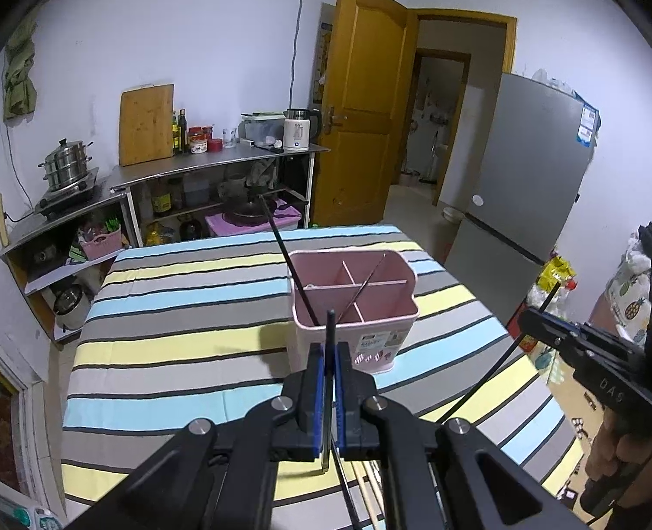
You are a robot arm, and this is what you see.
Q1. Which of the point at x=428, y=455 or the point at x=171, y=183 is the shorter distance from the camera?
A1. point at x=428, y=455

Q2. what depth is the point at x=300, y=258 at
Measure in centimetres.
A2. 31.8

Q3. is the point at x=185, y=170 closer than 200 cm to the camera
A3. Yep

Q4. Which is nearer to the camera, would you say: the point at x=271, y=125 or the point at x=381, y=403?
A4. point at x=381, y=403

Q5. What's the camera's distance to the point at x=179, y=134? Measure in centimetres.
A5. 121.9

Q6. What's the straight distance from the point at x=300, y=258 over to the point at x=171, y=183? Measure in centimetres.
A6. 136.6

